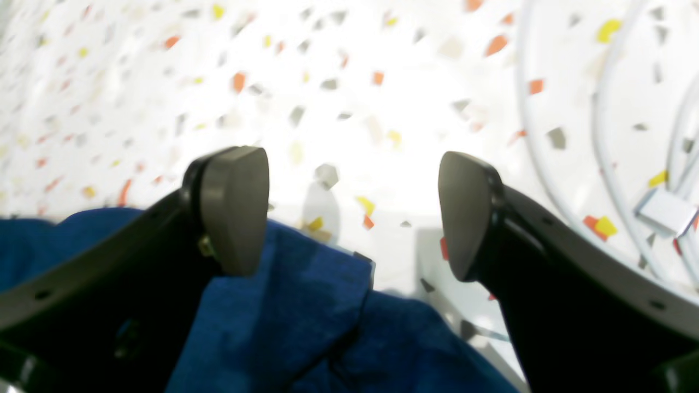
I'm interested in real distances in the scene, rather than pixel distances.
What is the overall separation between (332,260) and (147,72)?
7.28 inches

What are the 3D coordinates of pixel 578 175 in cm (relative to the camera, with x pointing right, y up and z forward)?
(9.8, 0.9, 12.7)

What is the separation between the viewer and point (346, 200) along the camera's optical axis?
0.520ft

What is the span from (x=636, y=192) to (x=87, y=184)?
327mm

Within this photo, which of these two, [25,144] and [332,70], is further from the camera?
[25,144]

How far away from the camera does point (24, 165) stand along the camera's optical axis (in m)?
0.244

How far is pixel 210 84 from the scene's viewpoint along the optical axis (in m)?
0.189

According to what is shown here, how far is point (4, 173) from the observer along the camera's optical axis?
0.253m

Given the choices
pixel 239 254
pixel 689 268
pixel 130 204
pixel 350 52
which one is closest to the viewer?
pixel 239 254

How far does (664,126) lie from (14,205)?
1.408 feet

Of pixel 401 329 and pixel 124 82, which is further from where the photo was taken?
pixel 124 82

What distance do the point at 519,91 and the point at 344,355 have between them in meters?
0.149

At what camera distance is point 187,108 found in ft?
0.637

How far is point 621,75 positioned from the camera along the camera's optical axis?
12.4cm

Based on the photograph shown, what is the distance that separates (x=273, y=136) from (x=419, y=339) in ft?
0.431

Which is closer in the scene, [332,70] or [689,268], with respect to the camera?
[689,268]

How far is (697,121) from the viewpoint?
0.116m

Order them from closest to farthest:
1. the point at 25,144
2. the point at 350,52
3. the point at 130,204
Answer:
1. the point at 350,52
2. the point at 130,204
3. the point at 25,144

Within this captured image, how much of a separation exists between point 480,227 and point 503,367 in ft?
0.318

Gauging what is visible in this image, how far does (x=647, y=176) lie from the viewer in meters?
0.120

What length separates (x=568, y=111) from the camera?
13.0 cm

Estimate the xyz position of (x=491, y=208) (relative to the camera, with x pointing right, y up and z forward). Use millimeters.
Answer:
(33, -3, 70)

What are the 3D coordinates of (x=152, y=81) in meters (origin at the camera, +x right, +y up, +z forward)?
(-0.136, 0.080, 0.205)
